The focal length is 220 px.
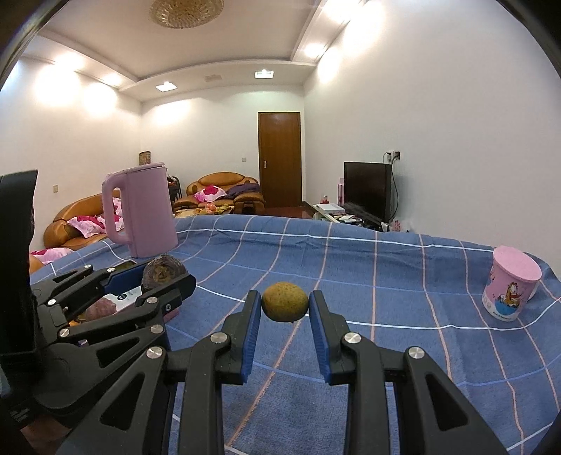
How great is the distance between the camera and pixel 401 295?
0.28 metres

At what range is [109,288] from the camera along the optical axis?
4.70 inches

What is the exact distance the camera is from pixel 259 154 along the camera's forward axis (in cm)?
410.5

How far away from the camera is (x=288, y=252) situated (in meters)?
0.40

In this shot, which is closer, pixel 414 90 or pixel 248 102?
pixel 414 90

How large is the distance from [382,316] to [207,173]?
437.5cm

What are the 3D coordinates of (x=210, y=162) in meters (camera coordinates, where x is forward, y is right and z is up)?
(3.963, -1.457, 1.586)

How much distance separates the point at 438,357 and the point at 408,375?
17.6 centimetres

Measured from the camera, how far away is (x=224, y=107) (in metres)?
3.66

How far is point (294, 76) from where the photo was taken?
3.27m

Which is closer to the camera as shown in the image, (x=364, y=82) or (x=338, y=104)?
(x=364, y=82)

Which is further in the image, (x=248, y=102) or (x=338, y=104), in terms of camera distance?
(x=248, y=102)

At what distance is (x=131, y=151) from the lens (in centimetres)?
322.1

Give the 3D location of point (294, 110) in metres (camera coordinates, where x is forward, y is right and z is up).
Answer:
(3.893, 0.243, 2.730)

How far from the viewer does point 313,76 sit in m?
3.00

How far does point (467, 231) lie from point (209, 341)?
4.168 ft

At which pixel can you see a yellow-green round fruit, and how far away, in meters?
[285,306], 0.114 meters

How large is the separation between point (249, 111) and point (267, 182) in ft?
5.20
